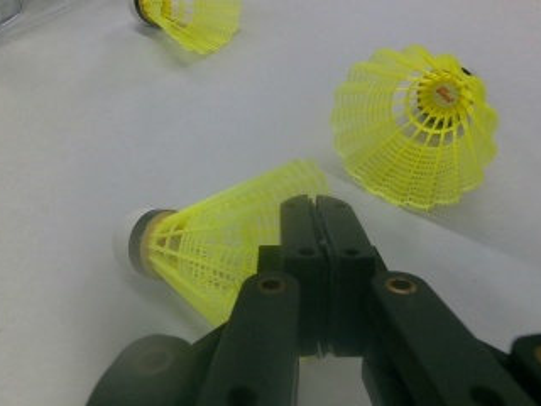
### Jaw opening for the yellow shuttlecock @ 413,120, in m?
Just about 0.062 meters.

